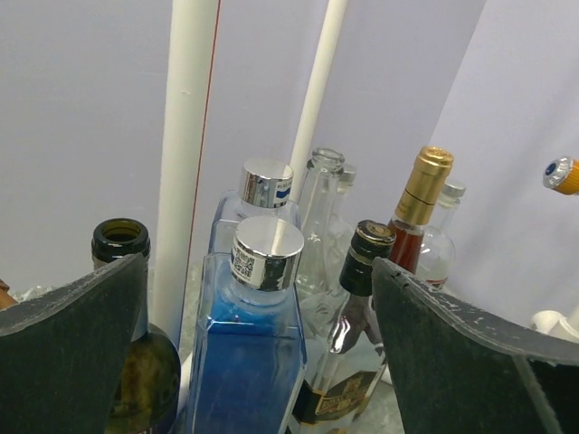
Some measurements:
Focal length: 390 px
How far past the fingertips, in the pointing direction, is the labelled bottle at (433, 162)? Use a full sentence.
Moving straight along its axis, the tool tip reaches the level of the labelled bottle at (433, 162) after 6.1 in.
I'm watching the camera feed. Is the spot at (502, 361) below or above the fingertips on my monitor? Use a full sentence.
The spot at (502, 361) appears below the fingertips in the picture.
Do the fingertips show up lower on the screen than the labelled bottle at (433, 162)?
Yes.
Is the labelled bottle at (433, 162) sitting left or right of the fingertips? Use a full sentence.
Aligning the TCP with the labelled bottle at (433, 162) requires a shift to the right.
